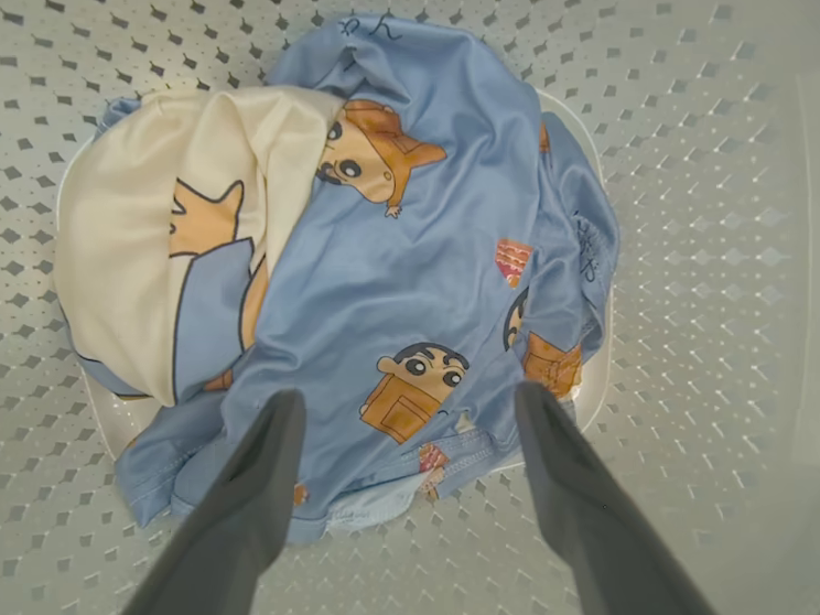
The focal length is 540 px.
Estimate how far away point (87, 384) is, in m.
0.233
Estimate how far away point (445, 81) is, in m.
0.203
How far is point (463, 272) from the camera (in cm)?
21.8
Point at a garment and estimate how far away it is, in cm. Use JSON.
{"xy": [186, 186], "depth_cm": 18.8}
